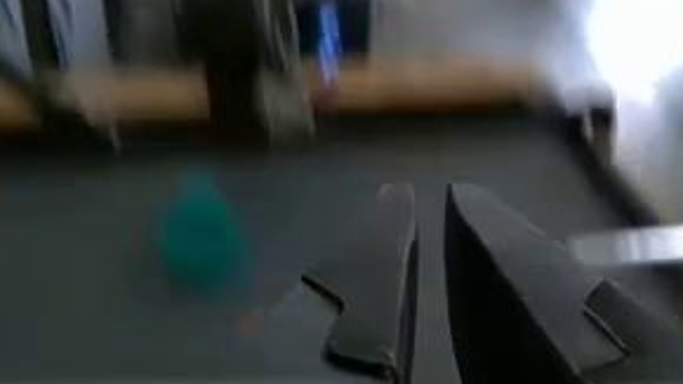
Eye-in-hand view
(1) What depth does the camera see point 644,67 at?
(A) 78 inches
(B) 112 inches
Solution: (B)
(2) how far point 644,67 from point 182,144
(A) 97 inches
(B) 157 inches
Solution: (A)
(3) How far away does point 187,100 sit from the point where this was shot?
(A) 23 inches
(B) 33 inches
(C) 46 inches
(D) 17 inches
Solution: (B)
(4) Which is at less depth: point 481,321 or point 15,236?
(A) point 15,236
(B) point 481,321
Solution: (B)
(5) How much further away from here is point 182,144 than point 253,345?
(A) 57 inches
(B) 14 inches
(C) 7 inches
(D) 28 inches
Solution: (D)
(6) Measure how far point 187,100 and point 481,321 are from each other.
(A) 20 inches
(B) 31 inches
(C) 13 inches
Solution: (B)
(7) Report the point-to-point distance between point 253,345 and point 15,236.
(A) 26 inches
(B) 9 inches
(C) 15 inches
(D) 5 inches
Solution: (A)
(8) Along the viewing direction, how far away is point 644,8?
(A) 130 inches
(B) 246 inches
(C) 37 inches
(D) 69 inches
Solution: (A)
